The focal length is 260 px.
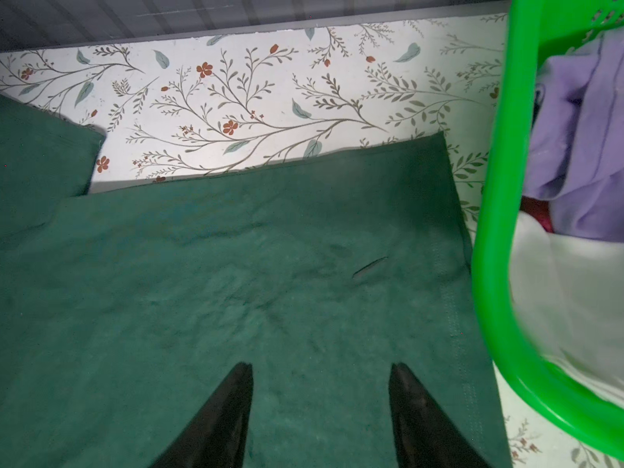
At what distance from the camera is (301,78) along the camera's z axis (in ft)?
0.884

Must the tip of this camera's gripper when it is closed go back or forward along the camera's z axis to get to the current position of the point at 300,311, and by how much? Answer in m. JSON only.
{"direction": "forward", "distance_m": 0.134}

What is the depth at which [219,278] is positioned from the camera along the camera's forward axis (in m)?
0.246

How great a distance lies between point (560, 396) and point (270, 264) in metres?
0.199

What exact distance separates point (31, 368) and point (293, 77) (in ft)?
1.207

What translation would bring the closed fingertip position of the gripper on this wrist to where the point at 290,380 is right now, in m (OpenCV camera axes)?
(-0.020, 0.064, 0.125)

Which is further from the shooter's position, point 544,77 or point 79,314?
point 79,314

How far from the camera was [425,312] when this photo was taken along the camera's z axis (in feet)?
0.698

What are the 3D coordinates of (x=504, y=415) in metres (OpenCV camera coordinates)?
(0.144, 0.126, 0.193)

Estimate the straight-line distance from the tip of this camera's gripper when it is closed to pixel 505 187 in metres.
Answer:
0.122

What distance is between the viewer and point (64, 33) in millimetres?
349

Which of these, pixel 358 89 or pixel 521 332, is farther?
pixel 358 89

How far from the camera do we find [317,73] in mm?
267

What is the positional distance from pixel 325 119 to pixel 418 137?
8.9 centimetres

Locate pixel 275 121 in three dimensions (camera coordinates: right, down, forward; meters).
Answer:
(-0.037, -0.106, 0.266)

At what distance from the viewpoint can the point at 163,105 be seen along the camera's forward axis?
29.2 centimetres

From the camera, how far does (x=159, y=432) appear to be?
229 mm

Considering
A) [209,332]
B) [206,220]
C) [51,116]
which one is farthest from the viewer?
[51,116]

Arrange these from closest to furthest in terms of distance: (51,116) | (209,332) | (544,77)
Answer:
(544,77), (209,332), (51,116)

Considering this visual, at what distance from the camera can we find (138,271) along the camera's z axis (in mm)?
260

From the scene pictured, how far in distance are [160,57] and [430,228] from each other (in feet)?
1.121

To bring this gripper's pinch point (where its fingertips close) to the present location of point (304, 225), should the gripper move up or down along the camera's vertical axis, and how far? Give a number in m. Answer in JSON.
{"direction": "up", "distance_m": 0.056}

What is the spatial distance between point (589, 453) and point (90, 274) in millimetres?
436

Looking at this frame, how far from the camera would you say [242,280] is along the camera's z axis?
24.3 cm

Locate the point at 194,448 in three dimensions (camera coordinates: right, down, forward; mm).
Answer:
(-28, 48, 66)

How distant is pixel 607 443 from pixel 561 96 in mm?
171
